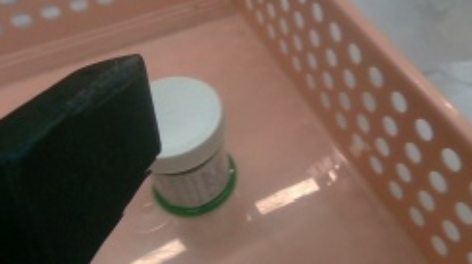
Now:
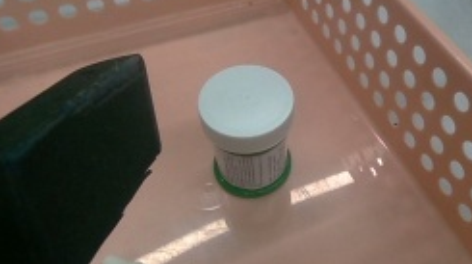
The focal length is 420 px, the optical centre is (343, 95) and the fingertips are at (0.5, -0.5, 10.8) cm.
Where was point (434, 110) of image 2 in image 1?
[375, 111]
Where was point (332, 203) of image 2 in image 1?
[279, 214]
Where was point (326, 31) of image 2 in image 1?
[271, 32]
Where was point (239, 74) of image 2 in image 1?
[166, 86]
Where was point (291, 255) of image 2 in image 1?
out of view
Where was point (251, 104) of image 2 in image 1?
[176, 119]
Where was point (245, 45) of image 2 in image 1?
[192, 50]
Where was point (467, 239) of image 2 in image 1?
[421, 243]
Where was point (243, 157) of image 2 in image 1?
[175, 176]
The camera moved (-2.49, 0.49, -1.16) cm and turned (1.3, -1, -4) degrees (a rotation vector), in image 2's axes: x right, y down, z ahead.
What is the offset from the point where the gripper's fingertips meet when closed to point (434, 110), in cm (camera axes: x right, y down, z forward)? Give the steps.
Match in image 1: (375, 111)
Lens distortion: small
With the camera's turn undone = (375, 111) rotated by (-1.3, 1, 4) degrees = (381, 123)
Disparity in x = 381 - 434 = -53 px
Pixels from centre = 381 - 343 = 38 px
Depth = (focal length * move right - pixels from centre * move ahead) / disparity = (420 * (-2.49) - 38 * (-1.16)) / (-53) = (-1045.8 - (-44.08)) / (-53) = -1001.72 / (-53) = 18.9 cm
Right of the camera = (x - centre x) * depth / focal length = (434 - 343) * 18.9 / 420 = 4.1 cm
Down from the camera = (y - centre y) * depth / focal length = (110 - 95) * 18.9 / 420 = 0.7 cm
Offset = (right, down, depth) - fingertips = (4.1, 0.7, 18.9) - (0.5, -0.5, 10.8) = (3.6, 1.2, 8.1) cm
If I closed now, would that point be between the fingertips? no
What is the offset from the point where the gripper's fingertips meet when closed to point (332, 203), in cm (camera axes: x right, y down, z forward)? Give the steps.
Match in image 1: (279, 214)
Lens distortion: small
With the camera's turn undone = (279, 214) rotated by (-1.3, 1, 4) degrees = (278, 219)
Disparity in x = 278 - 332 = -54 px
Pixels from centre = 278 - 343 = -65 px
Depth = (focal length * move right - pixels from centre * move ahead) / disparity = (420 * (-2.49) - (-65) * (-1.16)) / (-54) = (-1045.8 - 75.4) / (-54) = -1121.2 / (-54) = 20.8 cm
Right of the camera = (x - centre x) * depth / focal length = (332 - 343) * 20.8 / 420 = -0.5 cm
Down from the camera = (y - centre y) * depth / focal length = (203 - 95) * 20.8 / 420 = 5.3 cm
Offset = (right, down, depth) - fingertips = (-0.5, 5.3, 20.8) - (0.5, -0.5, 10.8) = (-1.0, 5.8, 10.0) cm
If I closed now, would that point be between the fingertips? no
